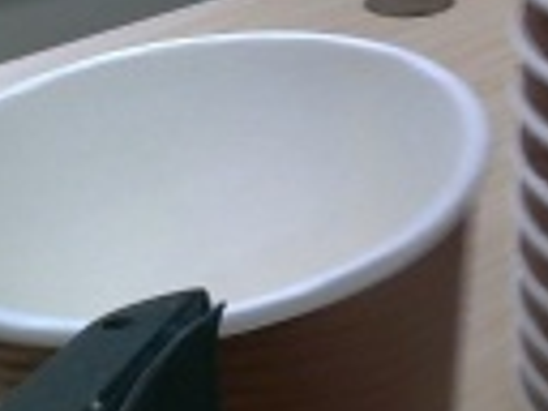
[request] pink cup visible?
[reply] No.
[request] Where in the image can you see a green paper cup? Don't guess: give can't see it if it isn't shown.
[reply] can't see it
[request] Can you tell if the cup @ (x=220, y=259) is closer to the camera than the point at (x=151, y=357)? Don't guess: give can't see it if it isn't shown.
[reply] No.
